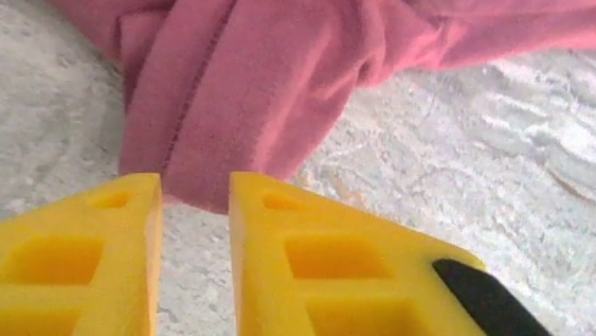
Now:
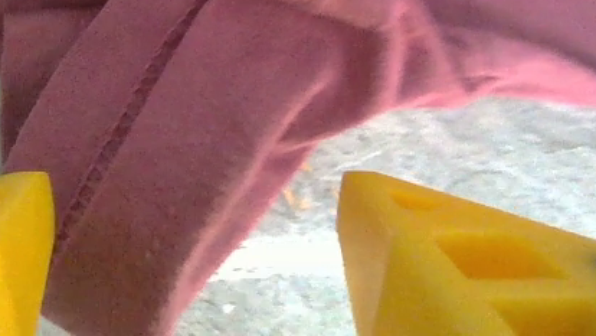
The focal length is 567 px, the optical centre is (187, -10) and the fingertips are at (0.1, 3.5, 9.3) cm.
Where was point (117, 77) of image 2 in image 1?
[189, 52]
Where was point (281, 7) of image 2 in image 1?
out of view
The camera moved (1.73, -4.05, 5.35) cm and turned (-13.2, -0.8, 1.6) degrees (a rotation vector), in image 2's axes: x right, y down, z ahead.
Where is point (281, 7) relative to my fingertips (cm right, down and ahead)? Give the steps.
Match in image 1: out of view, so can't triangulate
Estimated depth ≈ 11.5 cm
Right of the camera = (x - centre x) × depth / focal length = (281 - 187) × 11.5 / 567 = 1.9 cm
Down from the camera = (y - centre y) × depth / focal length = (7 - (-10)) × 11.5 / 567 = 0.3 cm
From the fingertips = (right, down, depth) - fingertips = (1.9, 0.3, 11.5) - (0.1, 3.5, 9.3) = (1.8, -3.2, 2.2) cm
Is that point where the fingertips would close? no
